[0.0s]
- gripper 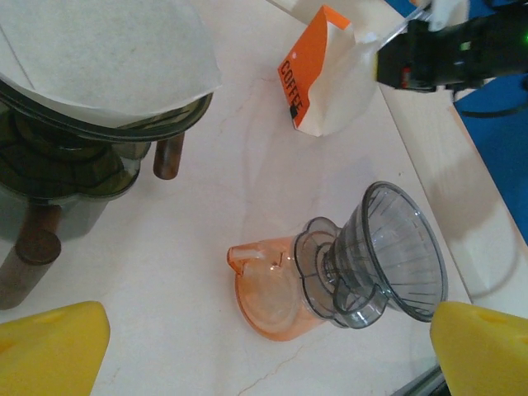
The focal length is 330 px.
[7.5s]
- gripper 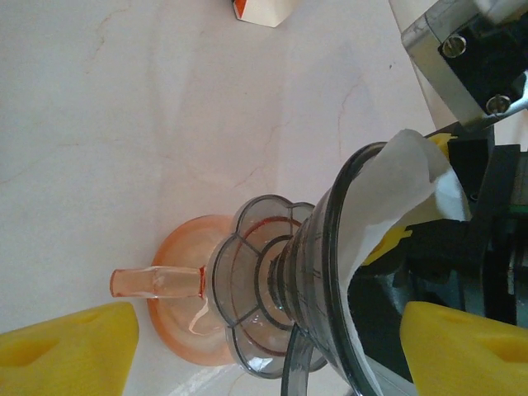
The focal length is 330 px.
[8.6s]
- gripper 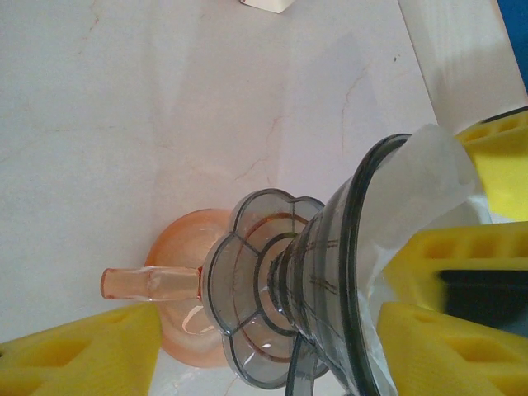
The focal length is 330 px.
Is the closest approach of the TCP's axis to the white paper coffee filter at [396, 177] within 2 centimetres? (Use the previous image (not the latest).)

no

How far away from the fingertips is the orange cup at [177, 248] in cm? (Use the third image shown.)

My estimate: 14.1 centimetres.

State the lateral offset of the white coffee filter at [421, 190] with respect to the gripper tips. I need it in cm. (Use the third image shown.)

About 4.1 centimetres right, I think.

